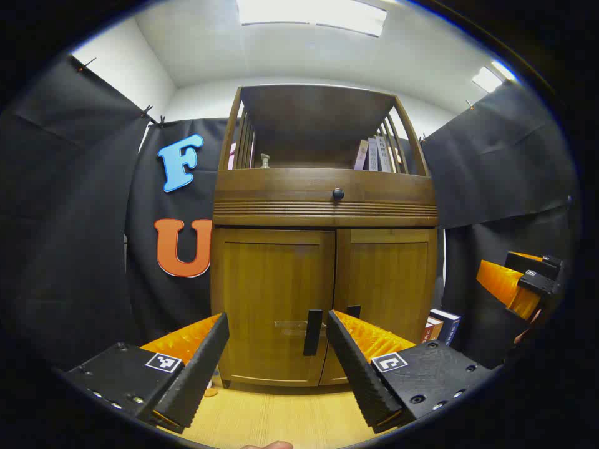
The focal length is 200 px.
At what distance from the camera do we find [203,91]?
3.873 feet

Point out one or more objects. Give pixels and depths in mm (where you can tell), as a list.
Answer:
- wooden shoe cabinet (322, 199): 427 mm
- wooden floor (272, 418)

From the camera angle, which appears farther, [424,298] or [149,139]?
[149,139]

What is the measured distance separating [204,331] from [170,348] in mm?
32

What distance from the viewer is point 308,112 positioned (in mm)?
705

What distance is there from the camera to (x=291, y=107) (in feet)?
2.224

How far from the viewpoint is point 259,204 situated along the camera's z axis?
421 mm

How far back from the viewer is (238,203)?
41.9 centimetres

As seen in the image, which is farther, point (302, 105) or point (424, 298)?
point (302, 105)

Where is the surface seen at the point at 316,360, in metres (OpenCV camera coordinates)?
(0.052, 0.385, 0.389)

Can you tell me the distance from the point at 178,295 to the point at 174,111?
1.496 m

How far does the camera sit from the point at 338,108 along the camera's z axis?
67.3 cm

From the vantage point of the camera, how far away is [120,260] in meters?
0.588

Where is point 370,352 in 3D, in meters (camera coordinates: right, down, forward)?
(0.040, 0.077, 0.081)

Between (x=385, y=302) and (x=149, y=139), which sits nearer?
(x=385, y=302)

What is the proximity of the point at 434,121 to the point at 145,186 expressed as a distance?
2282 mm

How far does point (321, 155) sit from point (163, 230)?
862mm

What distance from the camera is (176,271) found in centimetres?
76.6
